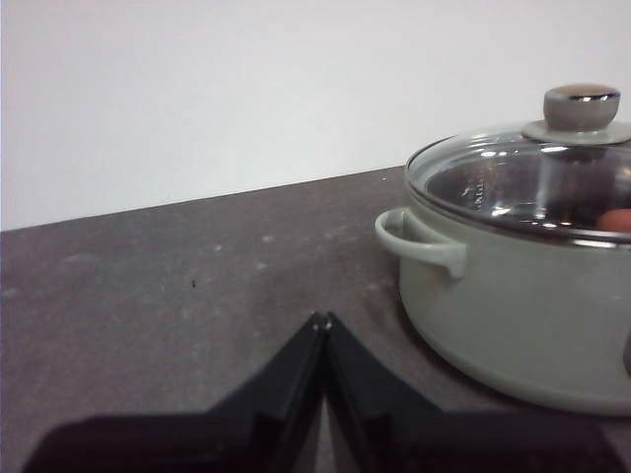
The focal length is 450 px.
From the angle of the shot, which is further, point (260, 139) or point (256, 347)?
point (260, 139)

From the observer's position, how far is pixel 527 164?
0.424 m

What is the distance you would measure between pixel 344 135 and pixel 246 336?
0.464 metres

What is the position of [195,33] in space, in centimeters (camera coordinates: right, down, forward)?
(-18.5, -29.7, 65.6)

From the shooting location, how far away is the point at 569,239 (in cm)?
23.6

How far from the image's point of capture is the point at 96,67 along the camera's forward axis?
0.645 meters

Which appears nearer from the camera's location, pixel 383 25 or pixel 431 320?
pixel 431 320

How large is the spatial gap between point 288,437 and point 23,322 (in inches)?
19.22

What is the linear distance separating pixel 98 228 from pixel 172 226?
0.382 ft

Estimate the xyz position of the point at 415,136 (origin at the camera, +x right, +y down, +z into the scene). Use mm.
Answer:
(167, -182, 806)

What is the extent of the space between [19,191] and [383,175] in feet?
1.887

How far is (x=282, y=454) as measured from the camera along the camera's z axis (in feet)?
0.243

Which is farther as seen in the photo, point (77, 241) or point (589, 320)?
point (77, 241)

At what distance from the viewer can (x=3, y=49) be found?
0.610m

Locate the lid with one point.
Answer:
[494,177]

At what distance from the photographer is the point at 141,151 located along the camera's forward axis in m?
0.704

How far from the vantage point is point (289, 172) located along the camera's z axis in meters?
0.776

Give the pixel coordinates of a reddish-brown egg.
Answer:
(617, 219)

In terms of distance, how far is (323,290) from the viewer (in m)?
0.467

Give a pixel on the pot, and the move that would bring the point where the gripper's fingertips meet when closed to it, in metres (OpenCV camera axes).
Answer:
(513, 304), offset (0.112, 0.013, 0.131)
